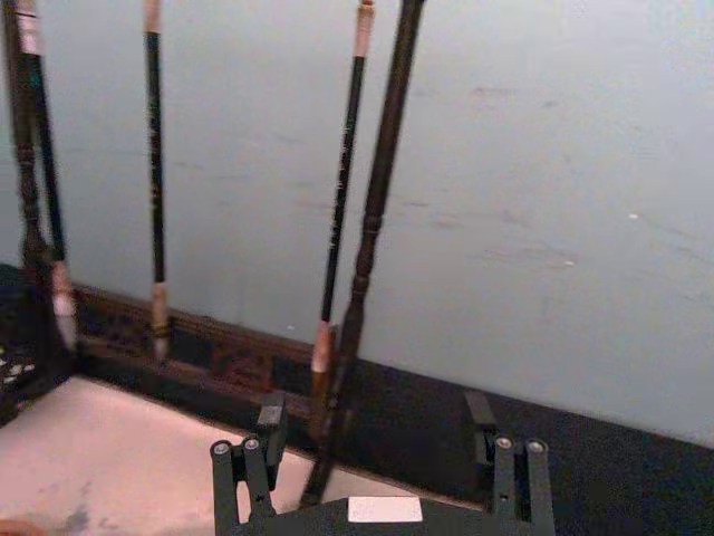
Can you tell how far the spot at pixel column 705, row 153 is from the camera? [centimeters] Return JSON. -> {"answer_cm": 34.2}
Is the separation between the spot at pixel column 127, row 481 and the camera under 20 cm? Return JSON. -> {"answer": false}
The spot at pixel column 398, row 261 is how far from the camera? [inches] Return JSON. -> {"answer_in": 17.3}
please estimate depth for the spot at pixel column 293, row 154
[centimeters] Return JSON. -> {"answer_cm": 42.6}
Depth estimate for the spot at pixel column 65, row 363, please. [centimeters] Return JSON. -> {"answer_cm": 37.5}
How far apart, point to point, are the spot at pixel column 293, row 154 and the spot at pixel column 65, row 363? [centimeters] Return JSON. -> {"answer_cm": 27.5}
